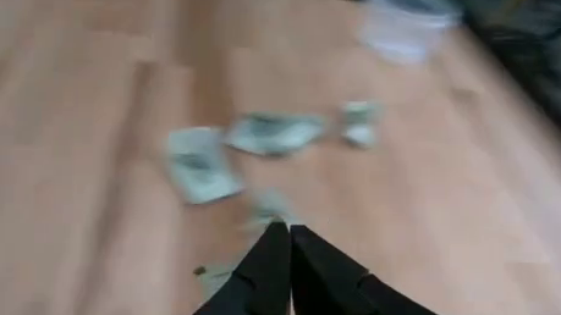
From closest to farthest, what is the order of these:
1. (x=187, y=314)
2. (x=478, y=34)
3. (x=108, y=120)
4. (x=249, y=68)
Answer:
(x=187, y=314), (x=108, y=120), (x=249, y=68), (x=478, y=34)

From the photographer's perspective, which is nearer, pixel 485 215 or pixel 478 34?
pixel 485 215

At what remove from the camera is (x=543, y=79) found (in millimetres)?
498

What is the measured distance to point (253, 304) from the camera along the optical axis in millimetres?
62

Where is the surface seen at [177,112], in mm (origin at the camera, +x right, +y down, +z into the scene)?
(-83, -36, 313)

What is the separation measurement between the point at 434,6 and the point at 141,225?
427 millimetres

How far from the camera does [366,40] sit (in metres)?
0.483

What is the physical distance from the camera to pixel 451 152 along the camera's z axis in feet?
1.192

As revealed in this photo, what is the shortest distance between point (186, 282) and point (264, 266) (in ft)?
0.488

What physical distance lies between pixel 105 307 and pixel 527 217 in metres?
0.313

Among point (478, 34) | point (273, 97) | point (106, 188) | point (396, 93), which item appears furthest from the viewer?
point (478, 34)

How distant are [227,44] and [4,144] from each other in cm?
23.6

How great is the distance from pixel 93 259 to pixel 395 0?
0.440 m

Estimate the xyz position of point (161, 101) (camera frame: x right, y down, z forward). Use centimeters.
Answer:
(-9.7, -4.5, 31.8)

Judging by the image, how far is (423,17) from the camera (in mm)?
445

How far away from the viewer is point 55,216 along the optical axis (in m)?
0.218

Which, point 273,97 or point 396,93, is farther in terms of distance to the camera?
point 396,93

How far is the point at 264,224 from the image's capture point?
0.252 m

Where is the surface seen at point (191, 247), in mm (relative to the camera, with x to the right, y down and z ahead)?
(-53, 53, 226)

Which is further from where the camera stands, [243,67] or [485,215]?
[243,67]

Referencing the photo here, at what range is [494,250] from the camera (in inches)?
11.22

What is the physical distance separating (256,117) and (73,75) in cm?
15.5

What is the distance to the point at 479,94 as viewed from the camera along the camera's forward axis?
464 mm
